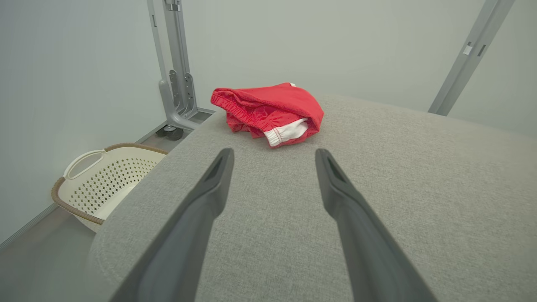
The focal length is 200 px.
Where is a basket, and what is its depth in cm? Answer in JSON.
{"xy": [104, 180], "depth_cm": 60.0}
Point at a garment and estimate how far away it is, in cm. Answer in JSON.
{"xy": [268, 110], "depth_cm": 30.4}
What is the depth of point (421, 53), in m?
0.63
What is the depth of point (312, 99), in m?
0.32
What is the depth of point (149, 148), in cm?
60.6
